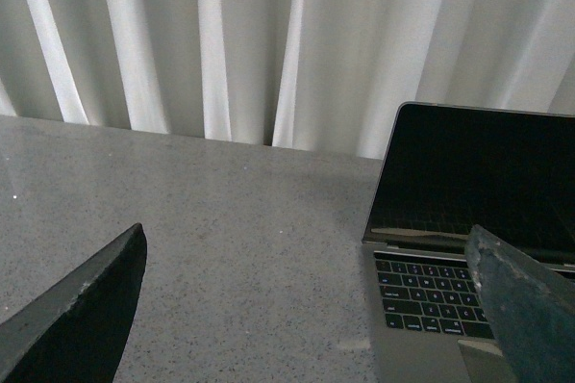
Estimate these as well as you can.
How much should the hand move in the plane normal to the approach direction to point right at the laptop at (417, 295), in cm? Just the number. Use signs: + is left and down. (-15.9, 27.4)
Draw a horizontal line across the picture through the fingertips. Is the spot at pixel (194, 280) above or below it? below
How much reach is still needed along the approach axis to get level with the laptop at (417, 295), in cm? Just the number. 21.3
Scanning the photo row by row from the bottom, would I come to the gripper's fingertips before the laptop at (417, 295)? no
